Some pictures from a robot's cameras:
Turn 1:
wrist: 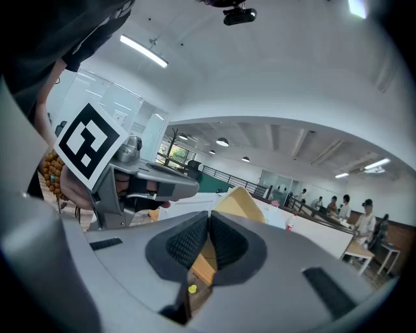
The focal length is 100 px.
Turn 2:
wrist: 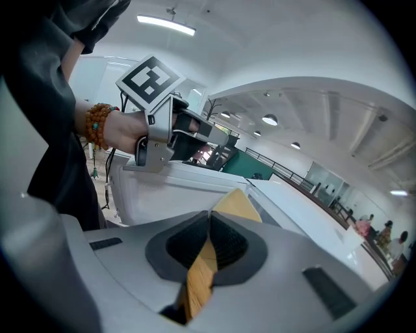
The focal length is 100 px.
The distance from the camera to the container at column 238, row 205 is 0.18 m.
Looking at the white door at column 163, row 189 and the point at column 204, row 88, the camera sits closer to the white door at column 163, row 189.
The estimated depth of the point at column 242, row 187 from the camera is 0.27 m.
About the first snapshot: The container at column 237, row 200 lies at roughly 0.18 m from the camera.
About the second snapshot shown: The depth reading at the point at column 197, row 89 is 2.80 m.
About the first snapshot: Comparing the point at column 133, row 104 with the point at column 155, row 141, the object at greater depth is the point at column 155, row 141.
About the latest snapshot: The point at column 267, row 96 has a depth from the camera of 2.41 m.
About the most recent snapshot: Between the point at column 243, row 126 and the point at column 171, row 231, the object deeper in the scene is the point at column 243, row 126.
